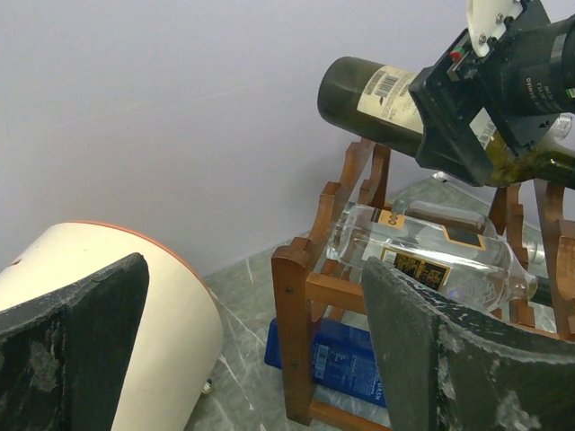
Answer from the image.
Distance between the bottle at <367, 94> and the rack at <298, 305> please
(in metres) Answer in JSON. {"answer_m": 0.206}
depth from camera for the bottle at <367, 94>
(in metres) Answer in JSON. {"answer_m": 0.372}
What is the depth value of the rack at <298, 305>, in metres? Answer in JSON. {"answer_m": 0.332}
In three-dimensional space, how far apart are the spot at pixel <57, 57> and the spot at pixel <185, 48>, in metres? Answer in JSON. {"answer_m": 0.149}
The spot at pixel <328, 177> farther than the spot at pixel <231, 350> by, in metres? Answer in JSON. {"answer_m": 0.179}
Report the point-to-point distance between the spot at pixel <328, 177> and the spot at pixel <137, 59>. (in metres) Answer in JSON. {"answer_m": 0.389}
delta depth the spot at pixel <310, 30> vs the spot at pixel <538, 166>, in metres? Answer in JSON. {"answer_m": 0.254}
In this picture, how far from the camera is the spot at pixel <137, 59>, in metres? Answer in JSON. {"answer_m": 0.461}
